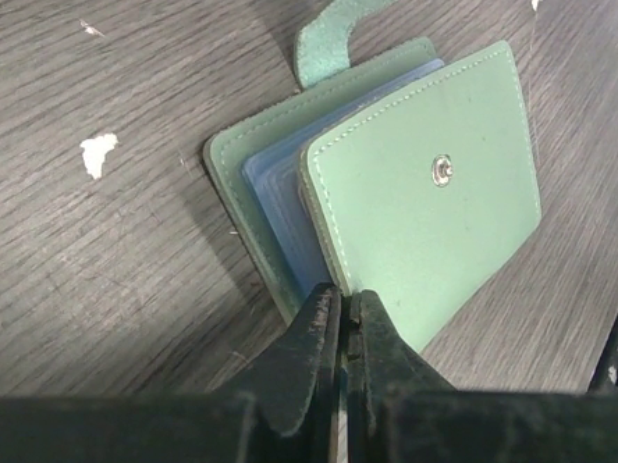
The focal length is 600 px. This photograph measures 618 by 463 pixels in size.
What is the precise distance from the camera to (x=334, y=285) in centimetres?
14.3

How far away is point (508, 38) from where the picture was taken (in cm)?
25.1

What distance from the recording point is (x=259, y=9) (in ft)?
0.539

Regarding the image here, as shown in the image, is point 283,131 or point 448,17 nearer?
point 283,131

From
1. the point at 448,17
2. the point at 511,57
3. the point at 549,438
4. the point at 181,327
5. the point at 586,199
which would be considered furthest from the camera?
the point at 586,199

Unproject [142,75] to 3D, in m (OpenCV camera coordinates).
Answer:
(-0.038, -0.036, 0.140)

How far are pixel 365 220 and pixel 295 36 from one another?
0.186ft

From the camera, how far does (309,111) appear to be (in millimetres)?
167

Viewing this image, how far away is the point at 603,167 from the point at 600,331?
86 mm

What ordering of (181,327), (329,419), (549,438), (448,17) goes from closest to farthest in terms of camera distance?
1. (549,438)
2. (329,419)
3. (181,327)
4. (448,17)

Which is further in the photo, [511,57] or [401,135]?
[511,57]

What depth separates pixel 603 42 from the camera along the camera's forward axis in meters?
0.320

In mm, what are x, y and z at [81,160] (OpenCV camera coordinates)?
(-47, -15, 128)

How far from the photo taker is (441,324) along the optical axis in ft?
0.568

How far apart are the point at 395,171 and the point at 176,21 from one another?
2.56 inches

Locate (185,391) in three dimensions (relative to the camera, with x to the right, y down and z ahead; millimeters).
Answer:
(-27, 36, 136)

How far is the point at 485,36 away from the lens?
0.785ft

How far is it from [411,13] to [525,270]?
0.358ft

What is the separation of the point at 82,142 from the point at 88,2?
32mm

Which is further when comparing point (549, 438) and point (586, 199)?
point (586, 199)

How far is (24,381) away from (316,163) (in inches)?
2.82

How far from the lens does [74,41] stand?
0.427 feet

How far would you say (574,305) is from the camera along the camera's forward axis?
0.850ft
